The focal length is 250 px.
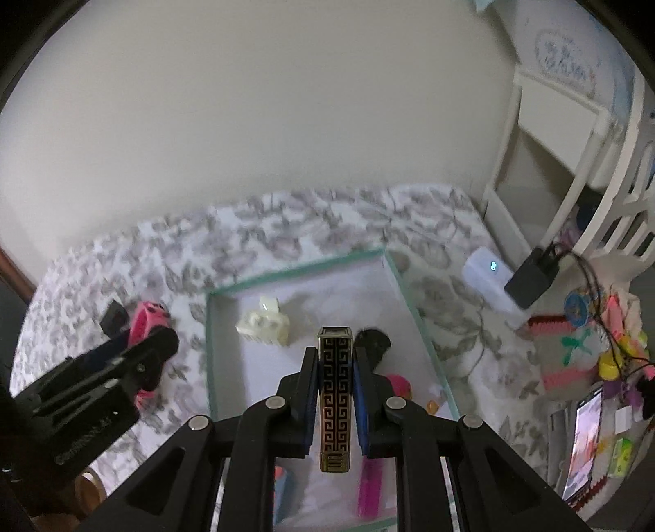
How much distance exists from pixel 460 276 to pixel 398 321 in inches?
4.67

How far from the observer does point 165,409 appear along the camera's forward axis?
24.2 centimetres

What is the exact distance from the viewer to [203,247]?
15.16 inches

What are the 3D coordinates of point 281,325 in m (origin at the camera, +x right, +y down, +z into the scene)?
(-0.055, 0.040, 0.267)

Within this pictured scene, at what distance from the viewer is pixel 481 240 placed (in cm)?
35.5

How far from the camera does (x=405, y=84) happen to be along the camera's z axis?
295 millimetres

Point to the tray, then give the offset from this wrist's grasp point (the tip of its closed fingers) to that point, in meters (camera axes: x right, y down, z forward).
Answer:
(295,270), offset (-0.046, -0.059, 0.181)

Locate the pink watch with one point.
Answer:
[145,323]

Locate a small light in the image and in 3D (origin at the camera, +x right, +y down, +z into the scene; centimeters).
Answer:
[487, 278], at (20.3, -1.4, 28.4)

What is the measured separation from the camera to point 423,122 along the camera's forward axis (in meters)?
0.350

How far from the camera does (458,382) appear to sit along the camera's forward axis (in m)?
0.244

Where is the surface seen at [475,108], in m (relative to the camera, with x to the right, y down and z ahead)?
(0.259, -0.324, 0.312)

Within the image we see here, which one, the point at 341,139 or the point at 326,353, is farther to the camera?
the point at 341,139

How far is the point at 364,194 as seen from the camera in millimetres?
427

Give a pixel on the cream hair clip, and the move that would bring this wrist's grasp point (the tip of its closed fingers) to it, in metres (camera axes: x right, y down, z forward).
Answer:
(266, 323), offset (-0.073, 0.002, 0.140)

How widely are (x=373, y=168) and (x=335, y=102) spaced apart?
145mm

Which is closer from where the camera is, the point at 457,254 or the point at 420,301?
the point at 420,301

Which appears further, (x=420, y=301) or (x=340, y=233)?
(x=340, y=233)

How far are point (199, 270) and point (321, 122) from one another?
12.29 inches

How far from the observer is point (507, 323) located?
0.899ft

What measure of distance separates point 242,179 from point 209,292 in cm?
25.2
